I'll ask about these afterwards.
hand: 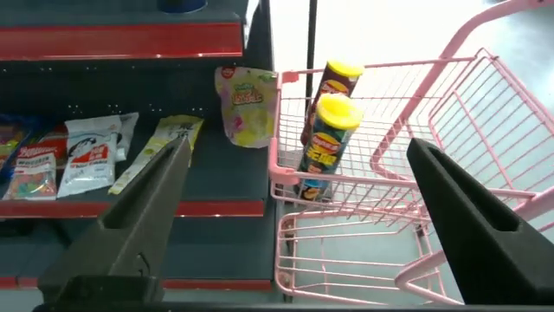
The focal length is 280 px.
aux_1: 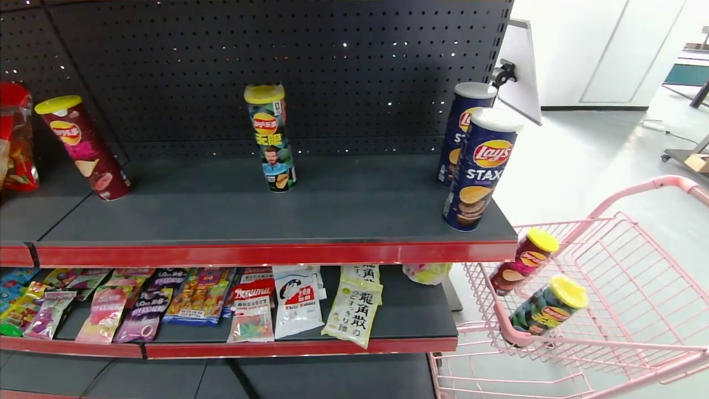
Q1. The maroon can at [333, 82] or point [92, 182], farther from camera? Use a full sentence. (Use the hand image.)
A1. Comparing point [92, 182] and the maroon can at [333, 82], the more distant object is point [92, 182].

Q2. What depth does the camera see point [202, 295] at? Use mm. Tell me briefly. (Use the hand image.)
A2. Point [202, 295] lies at roughly 1006 mm from the camera.

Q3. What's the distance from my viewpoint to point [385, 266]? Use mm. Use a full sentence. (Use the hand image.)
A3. Relative to the camera, point [385, 266] sits at a depth of 1074 mm.

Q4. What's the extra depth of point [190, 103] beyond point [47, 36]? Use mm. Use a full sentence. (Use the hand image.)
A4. The offset in depth of point [190, 103] relative to point [47, 36] is 457 mm.

